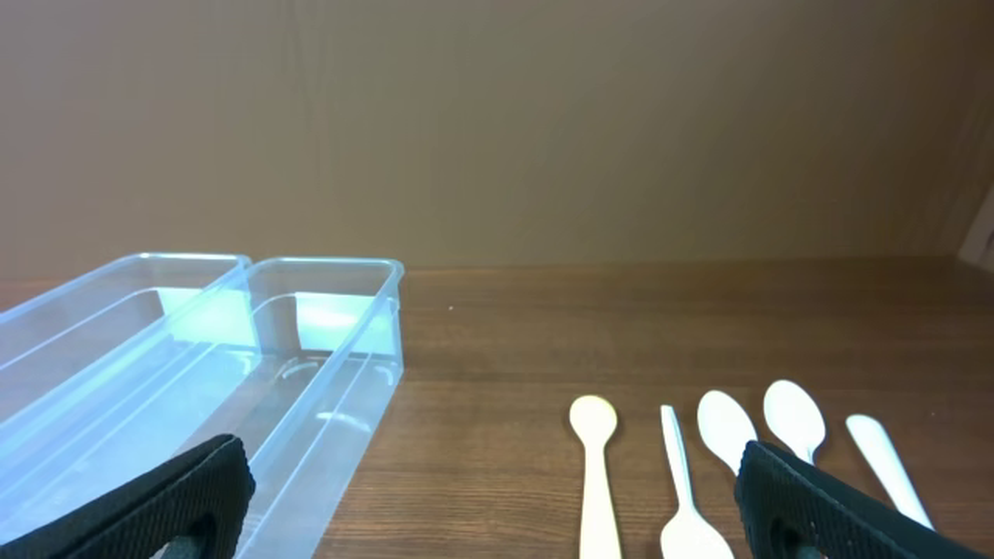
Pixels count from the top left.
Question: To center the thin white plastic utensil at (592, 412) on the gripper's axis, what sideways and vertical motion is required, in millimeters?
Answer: 74 millimeters to the right, then 177 millimeters down

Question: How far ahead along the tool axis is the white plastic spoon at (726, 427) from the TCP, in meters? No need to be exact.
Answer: 0.20 meters

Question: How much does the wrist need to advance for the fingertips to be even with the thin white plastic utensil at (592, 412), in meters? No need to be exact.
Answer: 0.23 meters

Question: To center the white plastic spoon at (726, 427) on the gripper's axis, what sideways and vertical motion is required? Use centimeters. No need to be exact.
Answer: 16 centimeters to the right, then 17 centimeters down

